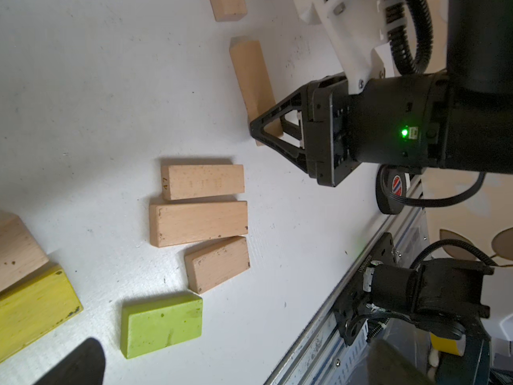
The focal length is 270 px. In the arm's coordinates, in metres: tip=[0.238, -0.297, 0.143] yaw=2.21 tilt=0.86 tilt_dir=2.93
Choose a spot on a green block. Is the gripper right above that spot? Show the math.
Green block: pixel (161, 325)
Going straight down, the gripper lands at: (120, 286)
Offset right in the picture ~ 0.026 m
Offset up in the picture ~ -0.029 m
Picture right, in the arm's axes = (cos(yaw), sin(yaw)) = (cos(2.21), sin(2.21)) = (-0.597, 0.803)
Picture up, in the arm's axes = (-sin(yaw), cos(yaw)) = (-0.803, -0.597)
Move = offset right * picture right + offset up * picture up = 0.026 * (-0.597, 0.803) + (-0.029) * (-0.803, -0.597) = (0.008, 0.038) m
New position = tip + move = (0.238, -0.297) + (0.008, 0.038) = (0.246, -0.259) m
Length of the move = sqrt(0.008**2 + 0.038**2) = 0.039 m
Lined up (within 0.02 m)? 0.039 >= 0.02, so no
